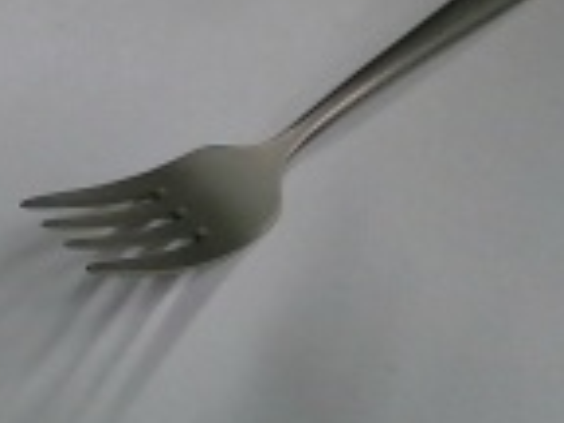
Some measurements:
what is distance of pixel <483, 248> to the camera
The depth is 187 mm.

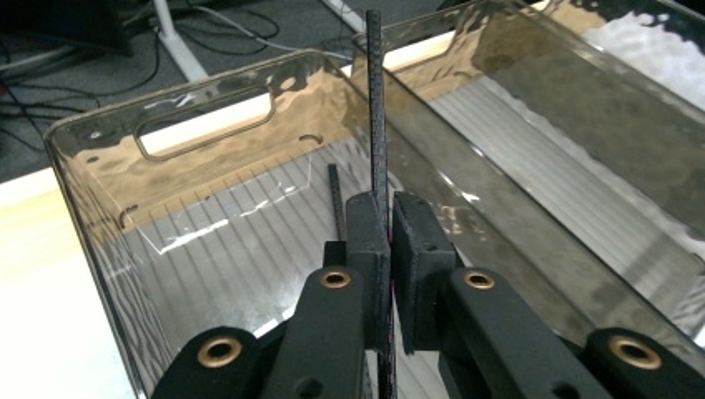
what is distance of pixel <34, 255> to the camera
The depth is 214 mm.

